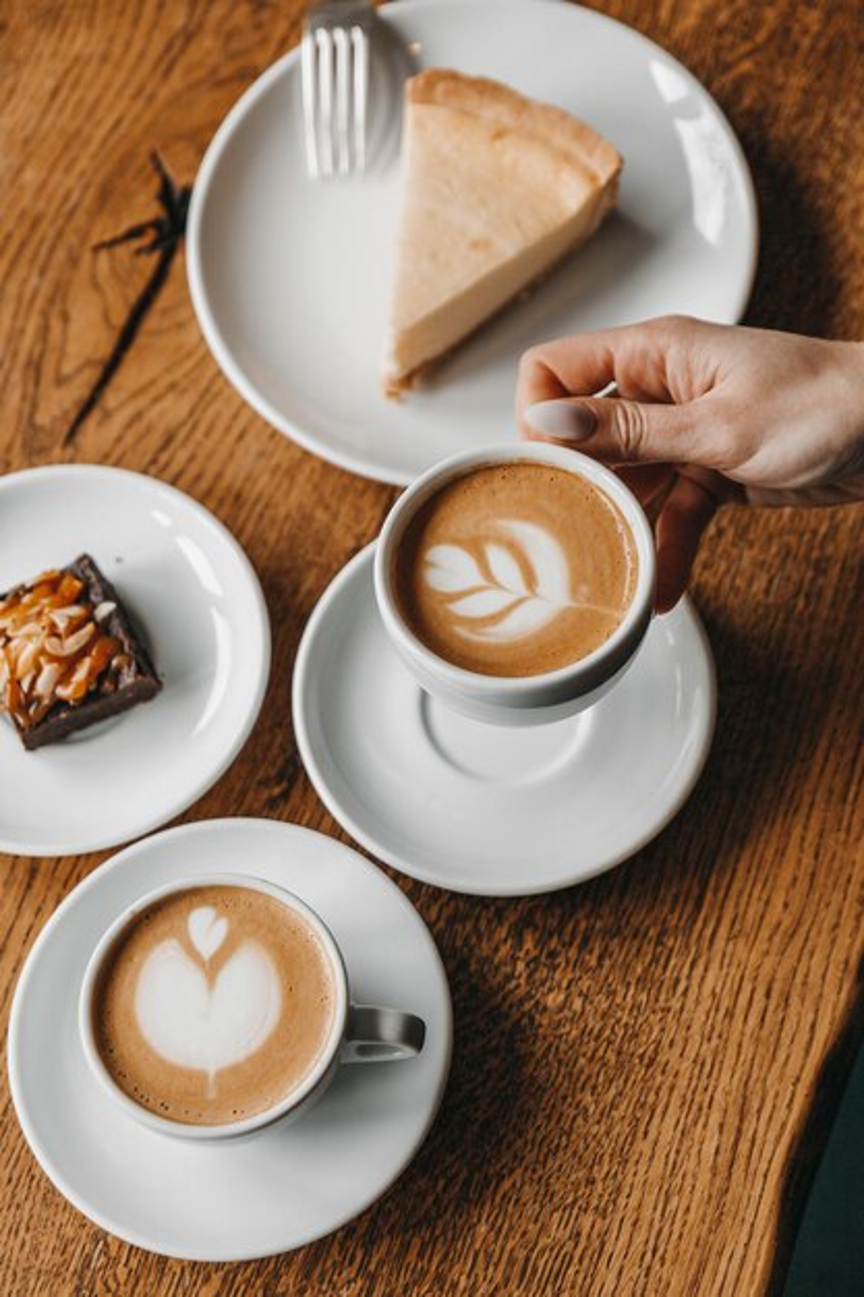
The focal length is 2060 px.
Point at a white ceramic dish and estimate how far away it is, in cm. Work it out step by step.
Pixel: (494, 769)
Opposite edges: (295, 728), (697, 777)
Apparent size = sqrt((697 - 295)^2 + (777 - 728)^2) = 405 px
True size: about 13.9 cm
Depth = focal length * true size / apparent size = 2060 * 13.9 / 405 = 70.7 cm
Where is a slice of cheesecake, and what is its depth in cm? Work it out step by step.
Pixel: (483, 210)
Opposite edges: (396, 392), (533, 102)
Apparent size = sqrt((533 - 396)^2 + (392 - 102)^2) = 321 px
True size: about 12.8 cm
Depth = focal length * true size / apparent size = 2060 * 12.8 / 321 = 82.1 cm
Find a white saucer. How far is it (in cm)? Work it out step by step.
Pixel: (274, 1159)
Opposite edges: (83, 1213), (398, 889)
Apparent size = sqrt((398 - 83)^2 + (1213 - 889)^2) = 452 px
True size: about 14.3 cm
Depth = focal length * true size / apparent size = 2060 * 14.3 / 452 = 65.2 cm
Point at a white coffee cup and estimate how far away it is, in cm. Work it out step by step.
Pixel: (340, 1041)
Opposite edges: (79, 999), (423, 1041)
Apparent size = sqrt((423 - 79)^2 + (1041 - 999)^2) = 347 px
True size: about 10.7 cm
Depth = focal length * true size / apparent size = 2060 * 10.7 / 347 = 63.5 cm
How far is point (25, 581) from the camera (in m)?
0.752
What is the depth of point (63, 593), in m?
0.729
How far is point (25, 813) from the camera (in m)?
0.713
